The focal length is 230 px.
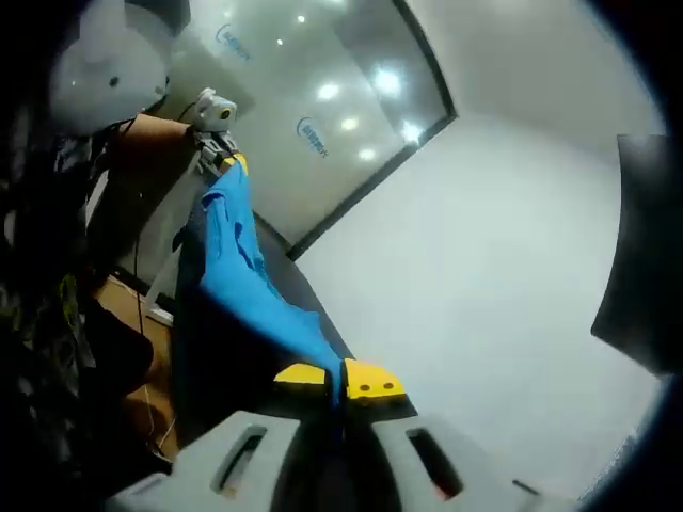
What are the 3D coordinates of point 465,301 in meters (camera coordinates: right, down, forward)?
(0.462, 0.167, 0.723)

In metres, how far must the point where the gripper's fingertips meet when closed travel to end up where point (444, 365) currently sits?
0.702

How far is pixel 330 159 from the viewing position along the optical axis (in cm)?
113.5

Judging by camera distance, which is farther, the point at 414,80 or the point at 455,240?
the point at 414,80

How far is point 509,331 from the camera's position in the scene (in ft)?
1.882

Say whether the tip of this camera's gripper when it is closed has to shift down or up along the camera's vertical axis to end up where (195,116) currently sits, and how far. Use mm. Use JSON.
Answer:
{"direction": "up", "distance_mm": 311}

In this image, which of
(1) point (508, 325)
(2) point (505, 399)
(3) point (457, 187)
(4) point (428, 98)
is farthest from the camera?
(4) point (428, 98)

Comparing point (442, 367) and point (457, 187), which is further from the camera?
point (457, 187)

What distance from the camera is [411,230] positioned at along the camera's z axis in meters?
1.019

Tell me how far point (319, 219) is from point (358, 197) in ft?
0.861

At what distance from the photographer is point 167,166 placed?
0.762 m

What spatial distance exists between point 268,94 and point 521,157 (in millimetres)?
1346

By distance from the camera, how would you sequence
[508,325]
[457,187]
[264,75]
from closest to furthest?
[508,325] < [264,75] < [457,187]

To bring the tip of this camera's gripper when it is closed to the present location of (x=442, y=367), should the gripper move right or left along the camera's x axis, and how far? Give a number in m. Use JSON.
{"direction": "right", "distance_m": 0.340}

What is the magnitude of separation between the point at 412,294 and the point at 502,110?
1.431 meters

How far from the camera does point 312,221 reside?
4.288 ft

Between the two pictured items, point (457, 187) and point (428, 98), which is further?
point (428, 98)

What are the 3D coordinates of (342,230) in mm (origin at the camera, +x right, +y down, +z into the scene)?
(14, -139, 1261)

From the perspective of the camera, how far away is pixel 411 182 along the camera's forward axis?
1.183 metres

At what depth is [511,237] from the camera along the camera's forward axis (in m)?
0.726

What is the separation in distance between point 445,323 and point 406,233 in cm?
47.1

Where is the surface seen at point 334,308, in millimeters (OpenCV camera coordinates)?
(-23, 244, 1017)

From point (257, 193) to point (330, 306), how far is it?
66.8cm

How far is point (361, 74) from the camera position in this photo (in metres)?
0.907

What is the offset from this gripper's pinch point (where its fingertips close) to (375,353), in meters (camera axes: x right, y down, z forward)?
(0.126, 0.323, 0.678)

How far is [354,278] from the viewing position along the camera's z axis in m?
1.047

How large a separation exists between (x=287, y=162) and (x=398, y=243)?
26.51 inches
